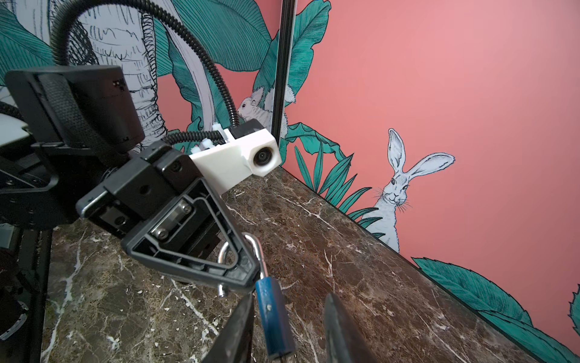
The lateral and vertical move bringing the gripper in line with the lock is 0.7 centimeters to the left and 1.5 centimeters down.
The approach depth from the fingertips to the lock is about 0.7 centimeters.
